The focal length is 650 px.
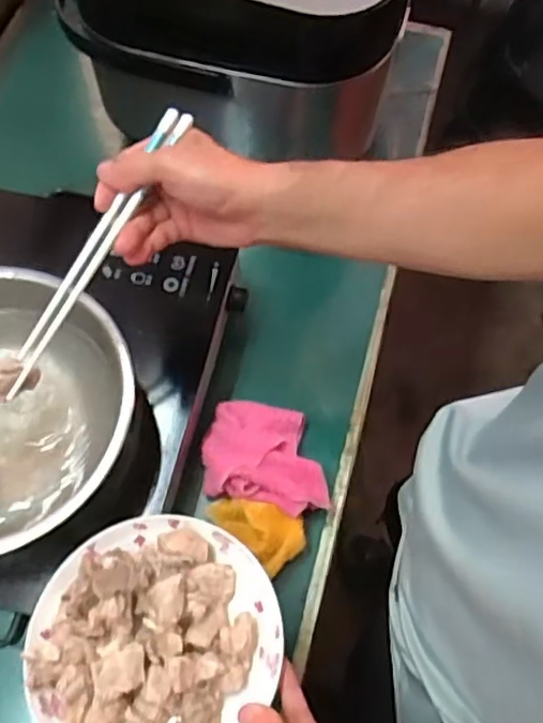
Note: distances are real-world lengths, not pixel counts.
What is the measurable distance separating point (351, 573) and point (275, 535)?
835mm

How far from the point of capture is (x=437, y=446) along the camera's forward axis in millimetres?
462

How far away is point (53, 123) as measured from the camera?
0.800 metres

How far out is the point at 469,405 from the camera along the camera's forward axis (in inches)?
20.07

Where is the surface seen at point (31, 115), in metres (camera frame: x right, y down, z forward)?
(-0.295, -0.303, 0.813)

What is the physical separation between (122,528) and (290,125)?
0.428m

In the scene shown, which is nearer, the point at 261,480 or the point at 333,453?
the point at 261,480

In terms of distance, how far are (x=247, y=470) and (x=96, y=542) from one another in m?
0.156

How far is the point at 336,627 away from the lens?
1292 mm

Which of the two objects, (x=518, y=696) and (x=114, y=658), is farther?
(x=114, y=658)

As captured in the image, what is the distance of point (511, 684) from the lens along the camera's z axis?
0.309 metres

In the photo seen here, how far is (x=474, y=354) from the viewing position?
1.722 metres

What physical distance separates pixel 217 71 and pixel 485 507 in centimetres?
48.1

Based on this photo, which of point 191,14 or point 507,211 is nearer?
point 507,211

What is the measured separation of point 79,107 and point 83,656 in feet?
2.056

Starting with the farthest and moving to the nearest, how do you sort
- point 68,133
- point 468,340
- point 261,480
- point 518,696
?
point 468,340, point 68,133, point 261,480, point 518,696

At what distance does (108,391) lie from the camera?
593 millimetres

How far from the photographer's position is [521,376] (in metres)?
1.700

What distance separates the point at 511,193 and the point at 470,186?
0.026m

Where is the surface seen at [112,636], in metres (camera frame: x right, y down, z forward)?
(-0.111, 0.193, 0.456)

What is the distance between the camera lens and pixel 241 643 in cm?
45.3

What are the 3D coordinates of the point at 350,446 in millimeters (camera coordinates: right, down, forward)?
(80, 85, 654)

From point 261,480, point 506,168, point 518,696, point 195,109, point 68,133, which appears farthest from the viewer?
point 68,133
